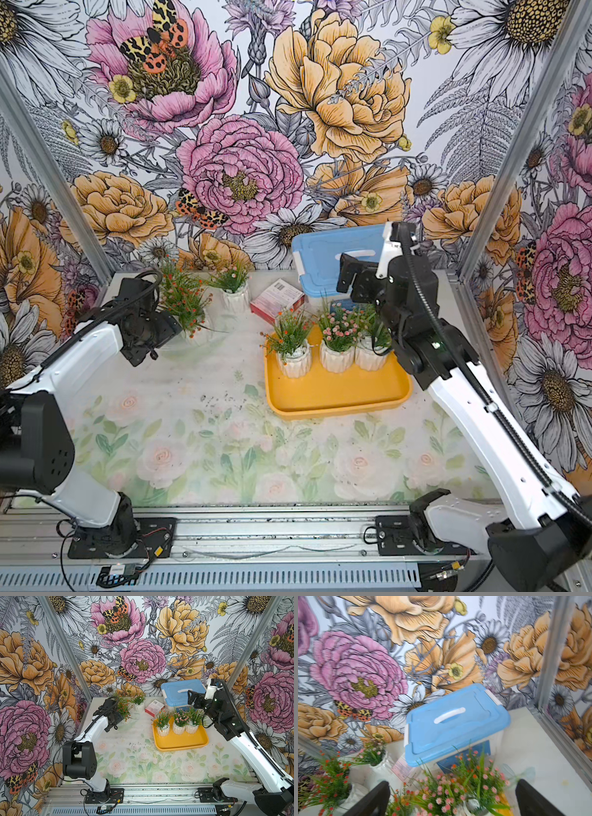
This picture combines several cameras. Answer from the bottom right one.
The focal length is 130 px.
depth at the blue lid at pixel column 455, row 722: 39.0cm
sideways alignment to the blue lid at pixel column 455, row 722: Right by 1.2cm
